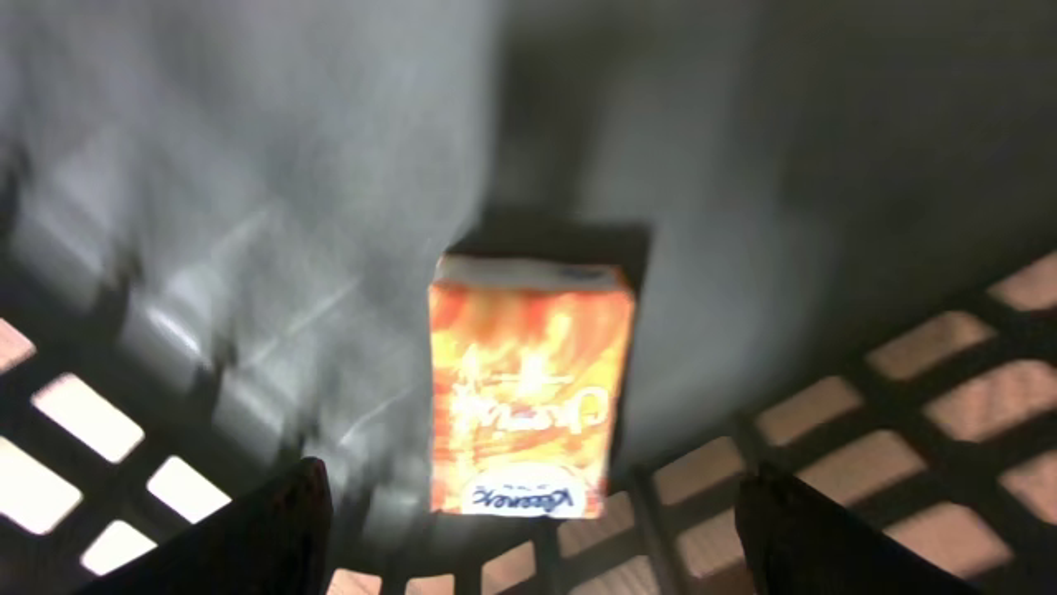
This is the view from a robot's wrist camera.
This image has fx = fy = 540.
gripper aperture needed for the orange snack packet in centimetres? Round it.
5 cm
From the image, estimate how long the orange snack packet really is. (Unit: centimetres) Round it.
7 cm
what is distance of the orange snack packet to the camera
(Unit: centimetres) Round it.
14 cm
